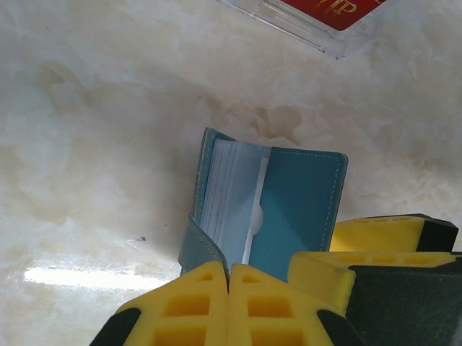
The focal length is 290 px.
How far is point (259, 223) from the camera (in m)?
0.192
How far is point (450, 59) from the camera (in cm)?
26.5
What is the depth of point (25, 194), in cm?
16.0
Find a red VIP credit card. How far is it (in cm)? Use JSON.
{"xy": [337, 14], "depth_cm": 19.9}
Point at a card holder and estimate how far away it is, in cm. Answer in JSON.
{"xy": [302, 187], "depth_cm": 16.5}
